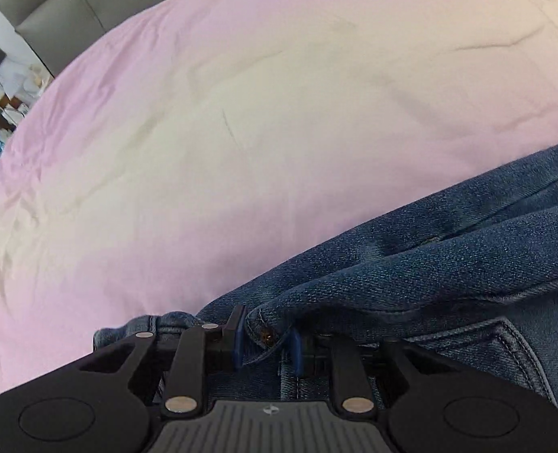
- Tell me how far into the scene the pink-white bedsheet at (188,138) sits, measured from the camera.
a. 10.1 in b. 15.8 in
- a. 10.1 in
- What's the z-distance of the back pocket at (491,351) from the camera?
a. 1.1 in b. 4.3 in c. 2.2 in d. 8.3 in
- b. 4.3 in
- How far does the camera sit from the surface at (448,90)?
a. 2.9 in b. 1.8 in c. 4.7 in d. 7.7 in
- d. 7.7 in
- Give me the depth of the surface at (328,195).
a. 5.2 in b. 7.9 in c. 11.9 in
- b. 7.9 in
